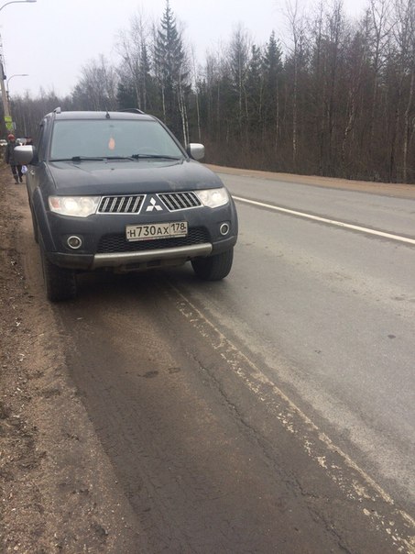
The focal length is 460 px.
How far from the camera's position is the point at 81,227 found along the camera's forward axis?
414cm

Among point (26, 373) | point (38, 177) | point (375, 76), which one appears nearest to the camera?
point (26, 373)

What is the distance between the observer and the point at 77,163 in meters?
4.98

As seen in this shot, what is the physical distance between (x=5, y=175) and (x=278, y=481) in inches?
912

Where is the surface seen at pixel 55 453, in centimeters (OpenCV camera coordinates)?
(-85, 98, 257)

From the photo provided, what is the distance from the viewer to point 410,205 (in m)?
10.8

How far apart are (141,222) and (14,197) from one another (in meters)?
11.5

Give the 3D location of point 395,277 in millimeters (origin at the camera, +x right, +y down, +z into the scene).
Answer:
(2237, 5, 5516)

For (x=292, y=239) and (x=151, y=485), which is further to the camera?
(x=292, y=239)

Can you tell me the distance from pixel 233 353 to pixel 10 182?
18.2 meters

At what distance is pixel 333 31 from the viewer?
2936cm

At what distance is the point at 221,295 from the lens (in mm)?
5020

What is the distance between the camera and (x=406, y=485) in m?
2.32

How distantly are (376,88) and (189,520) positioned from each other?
30.4m

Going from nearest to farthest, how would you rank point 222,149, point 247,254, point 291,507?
point 291,507 < point 247,254 < point 222,149

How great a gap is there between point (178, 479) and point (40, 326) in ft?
7.88

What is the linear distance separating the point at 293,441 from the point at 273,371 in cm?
82

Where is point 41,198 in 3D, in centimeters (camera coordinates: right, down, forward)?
(-164, -77, 458)

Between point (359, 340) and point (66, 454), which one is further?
point (359, 340)

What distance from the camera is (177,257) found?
4.48 m

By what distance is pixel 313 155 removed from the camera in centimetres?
3194

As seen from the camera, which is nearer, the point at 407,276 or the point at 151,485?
the point at 151,485

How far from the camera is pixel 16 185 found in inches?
719
